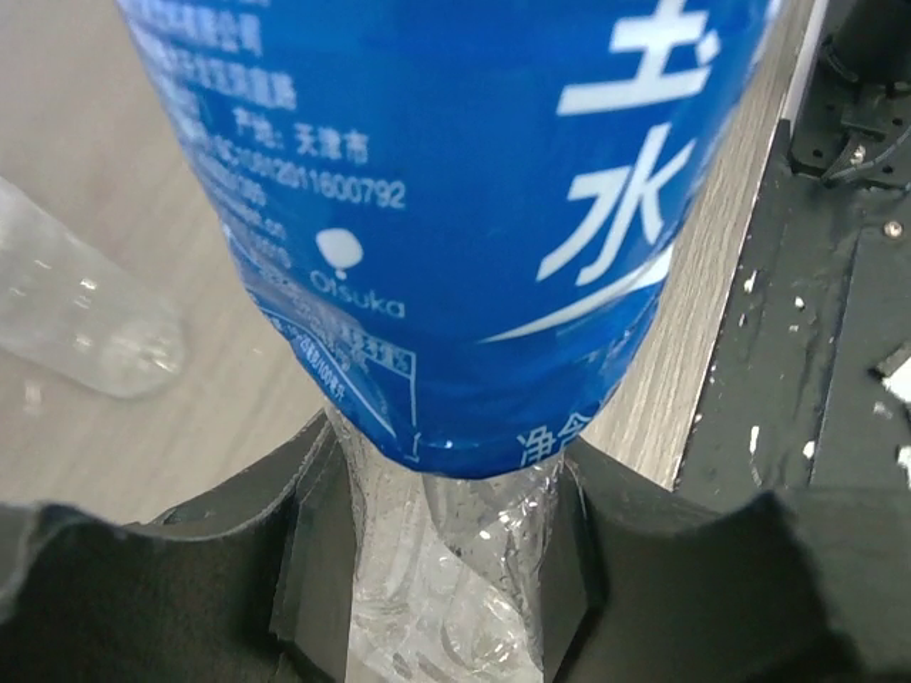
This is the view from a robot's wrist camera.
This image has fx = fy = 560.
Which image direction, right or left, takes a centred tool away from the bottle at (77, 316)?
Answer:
right
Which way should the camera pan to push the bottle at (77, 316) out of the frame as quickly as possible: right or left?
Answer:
right
